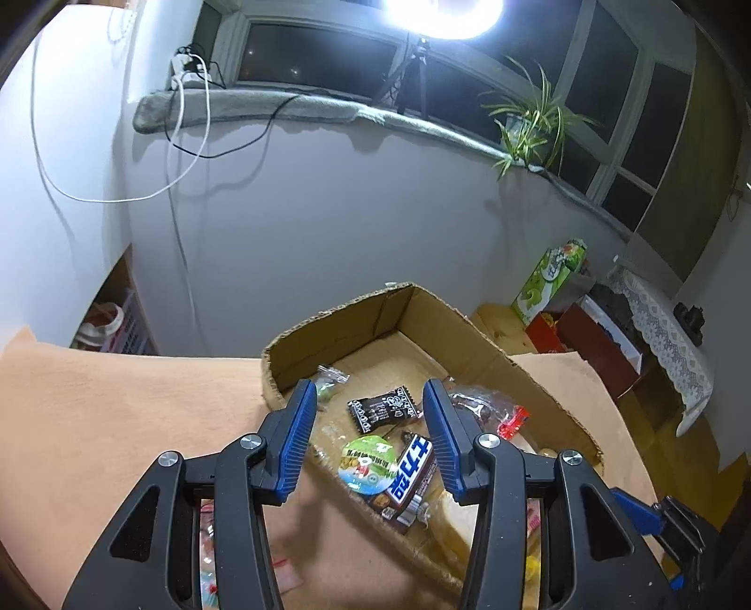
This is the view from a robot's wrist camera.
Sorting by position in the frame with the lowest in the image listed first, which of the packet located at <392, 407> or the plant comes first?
the packet

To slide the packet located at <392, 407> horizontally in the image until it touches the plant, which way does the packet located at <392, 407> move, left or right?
right

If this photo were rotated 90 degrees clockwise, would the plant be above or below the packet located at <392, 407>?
below

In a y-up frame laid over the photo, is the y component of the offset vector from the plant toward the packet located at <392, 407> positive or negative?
negative

